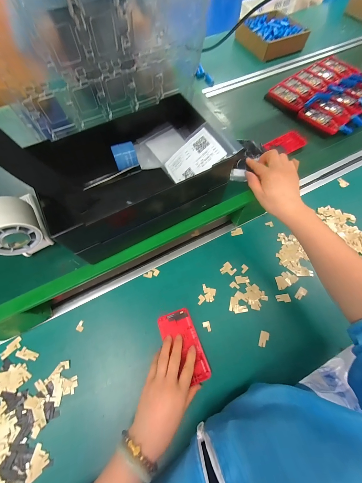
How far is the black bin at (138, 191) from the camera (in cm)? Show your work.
Edges: (44, 216), (239, 145)
Physical span ≈ 35.3 cm
Apparent span = sqrt((239 - 44)^2 + (216 - 145)^2) = 208 px
Focal length ≈ 200 px
Depth = focal length * physical span / apparent span = 200 * 35.3 / 208 = 33.9 cm
